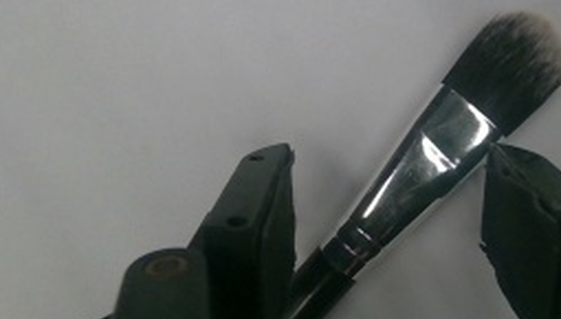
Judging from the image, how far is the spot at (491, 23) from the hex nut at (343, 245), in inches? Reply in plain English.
I can't see the hex nut here.

Guess how far the spot at (3, 254) is from the lens. Use inches. Reply in plain English.
5.3 inches or so.

What's the camera's distance to the spot at (515, 78), in inches? Reply in plain English.
About 3.9 inches.

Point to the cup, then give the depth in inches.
I can't spot any cup.

